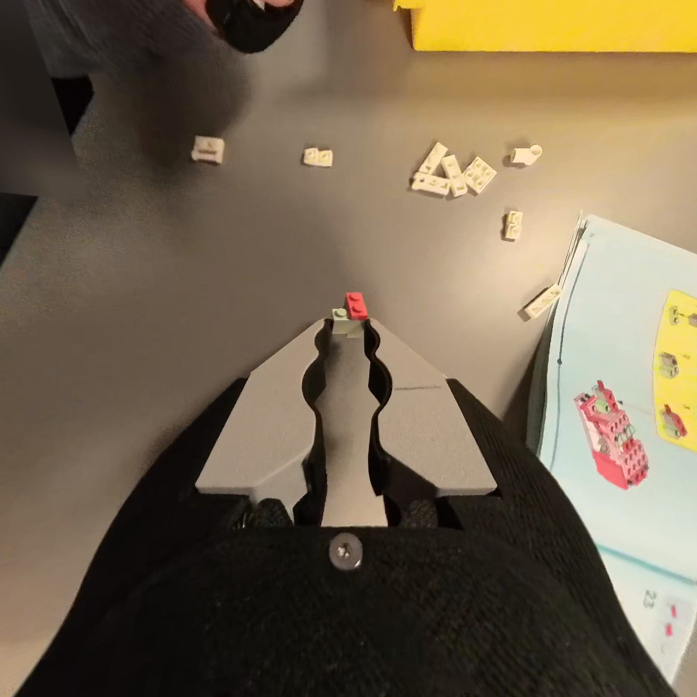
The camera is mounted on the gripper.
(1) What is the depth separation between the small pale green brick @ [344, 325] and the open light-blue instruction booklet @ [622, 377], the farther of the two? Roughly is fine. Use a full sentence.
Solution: The depth offset of the open light-blue instruction booklet @ [622, 377] relative to the small pale green brick @ [344, 325] is 3 cm.
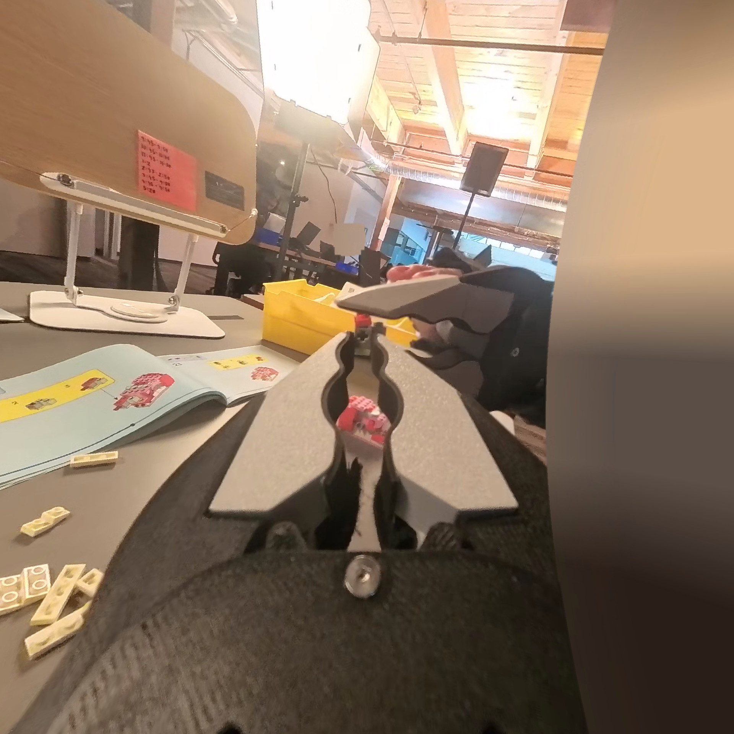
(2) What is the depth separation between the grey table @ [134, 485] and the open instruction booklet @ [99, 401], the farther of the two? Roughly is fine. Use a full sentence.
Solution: The depth offset of the open instruction booklet @ [99, 401] relative to the grey table @ [134, 485] is 5 cm.
